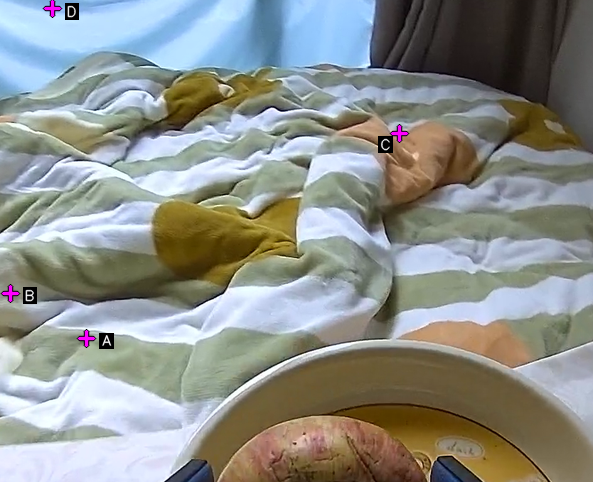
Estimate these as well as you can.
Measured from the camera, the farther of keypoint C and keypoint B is keypoint C.
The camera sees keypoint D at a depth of 1129 millimeters.
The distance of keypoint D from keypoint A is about 997 millimeters.
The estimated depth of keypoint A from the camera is 520 millimeters.
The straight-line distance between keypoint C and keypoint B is 653 millimeters.
